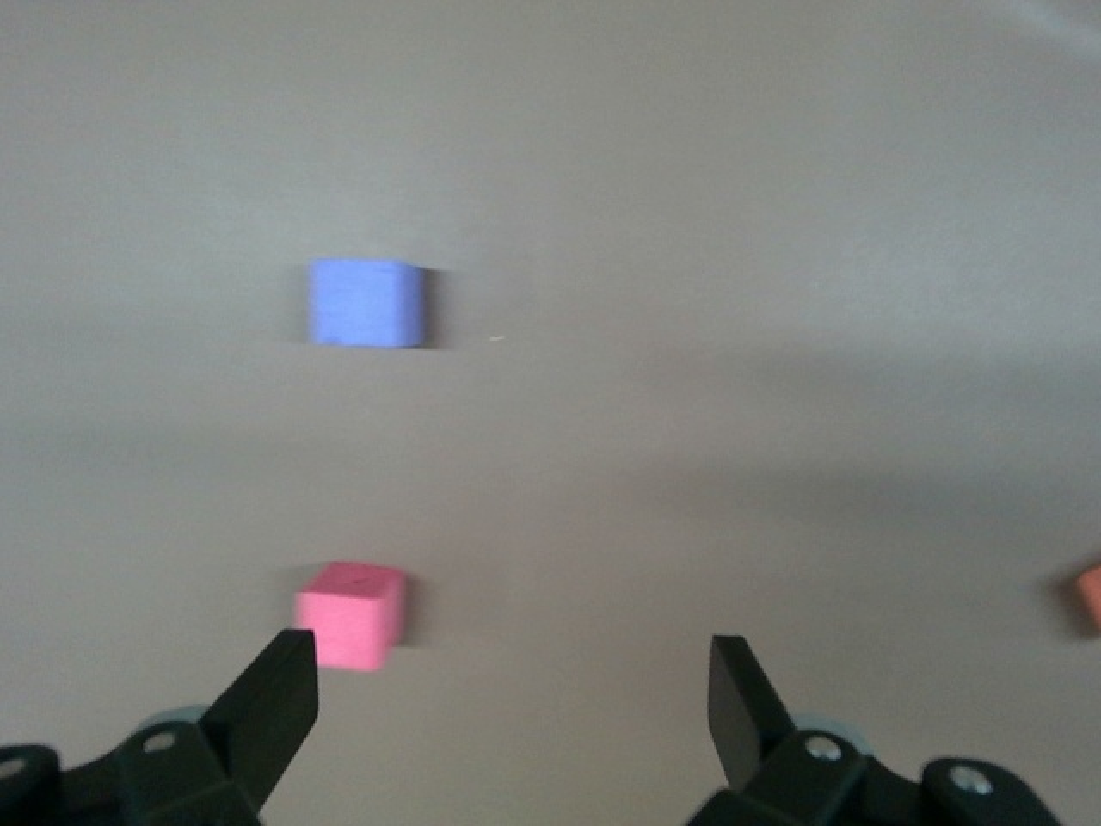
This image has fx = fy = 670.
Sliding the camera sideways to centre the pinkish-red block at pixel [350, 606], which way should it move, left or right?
left

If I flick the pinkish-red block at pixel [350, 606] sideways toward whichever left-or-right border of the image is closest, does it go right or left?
left

